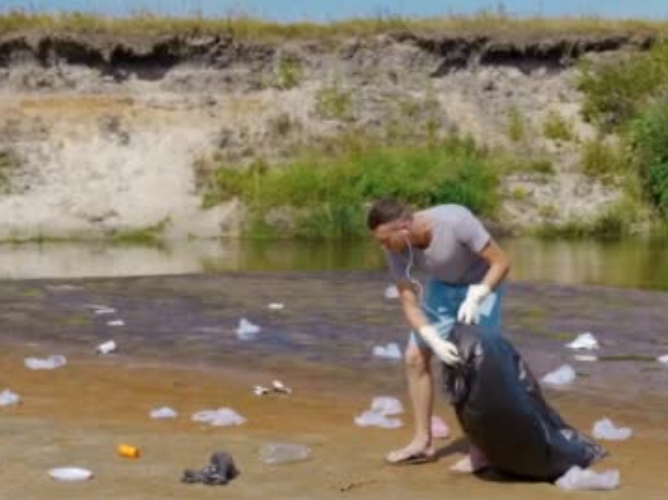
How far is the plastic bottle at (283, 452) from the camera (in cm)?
1039.1
